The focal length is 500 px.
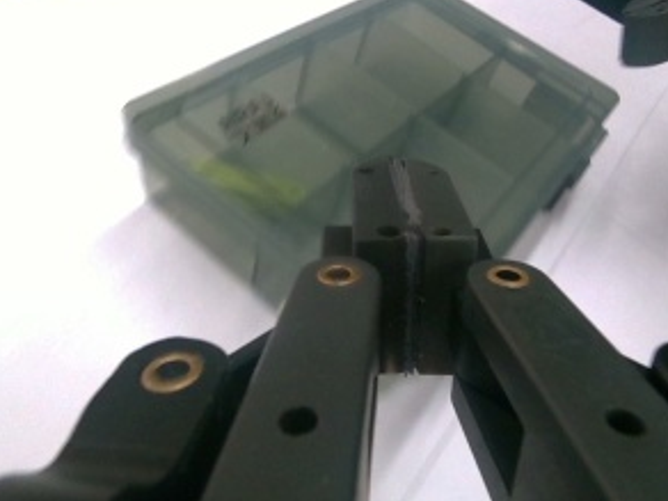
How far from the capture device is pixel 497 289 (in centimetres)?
7.7

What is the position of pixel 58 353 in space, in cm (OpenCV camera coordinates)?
(-9.1, 3.4, 16.9)

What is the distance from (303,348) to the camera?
0.217 ft

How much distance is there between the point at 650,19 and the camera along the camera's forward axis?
18.8cm

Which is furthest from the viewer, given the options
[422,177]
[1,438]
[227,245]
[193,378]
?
[227,245]

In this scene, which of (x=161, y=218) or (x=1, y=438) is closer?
(x=1, y=438)

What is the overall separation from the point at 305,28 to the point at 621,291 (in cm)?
20.0

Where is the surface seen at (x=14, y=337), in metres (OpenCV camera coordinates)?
(-0.105, 0.029, 0.169)

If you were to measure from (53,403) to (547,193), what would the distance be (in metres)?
0.198

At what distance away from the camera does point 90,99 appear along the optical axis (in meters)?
0.236

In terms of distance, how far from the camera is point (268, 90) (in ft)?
0.765

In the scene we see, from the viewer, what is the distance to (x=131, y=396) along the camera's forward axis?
0.200ft

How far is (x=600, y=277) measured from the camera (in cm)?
24.1

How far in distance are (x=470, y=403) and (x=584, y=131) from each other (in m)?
0.228

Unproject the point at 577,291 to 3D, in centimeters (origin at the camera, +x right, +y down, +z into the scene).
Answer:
(11.7, 2.0, 23.2)

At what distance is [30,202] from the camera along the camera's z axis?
0.651 feet

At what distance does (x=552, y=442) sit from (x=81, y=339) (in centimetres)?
16.2

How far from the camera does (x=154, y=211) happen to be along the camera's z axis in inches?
8.19

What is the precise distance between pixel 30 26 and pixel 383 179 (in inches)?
9.17

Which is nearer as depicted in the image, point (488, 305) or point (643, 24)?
point (488, 305)

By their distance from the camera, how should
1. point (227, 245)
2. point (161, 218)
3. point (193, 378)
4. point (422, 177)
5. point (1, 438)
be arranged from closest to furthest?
point (193, 378), point (422, 177), point (1, 438), point (227, 245), point (161, 218)

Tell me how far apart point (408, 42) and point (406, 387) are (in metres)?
0.173

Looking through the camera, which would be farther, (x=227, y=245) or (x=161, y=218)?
(x=161, y=218)
